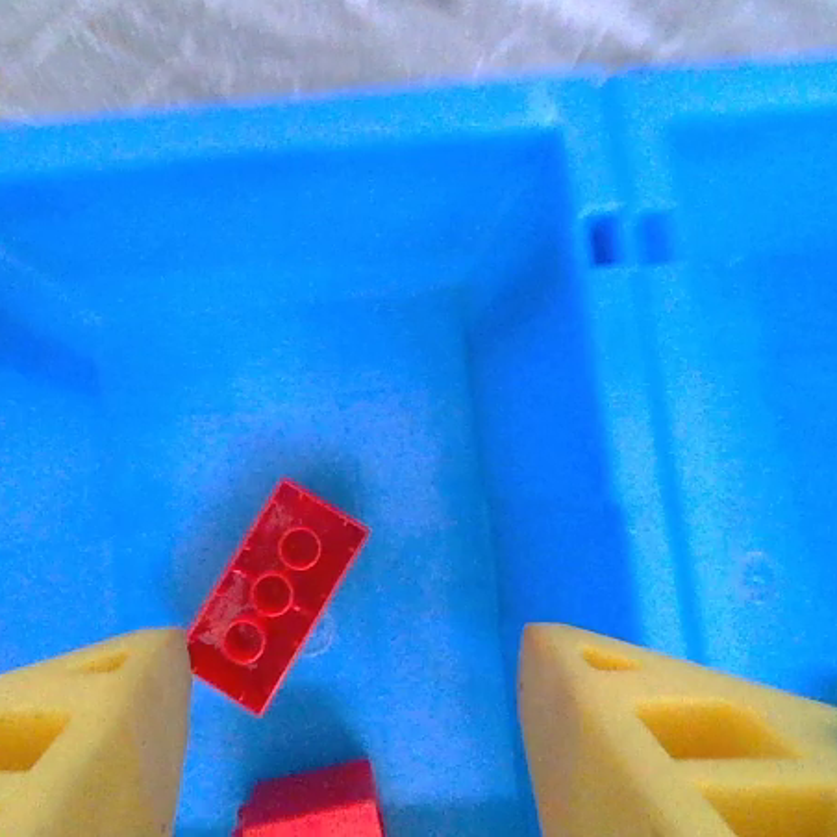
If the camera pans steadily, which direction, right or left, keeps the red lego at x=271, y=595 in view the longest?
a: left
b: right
a
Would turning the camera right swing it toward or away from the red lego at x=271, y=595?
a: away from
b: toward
a
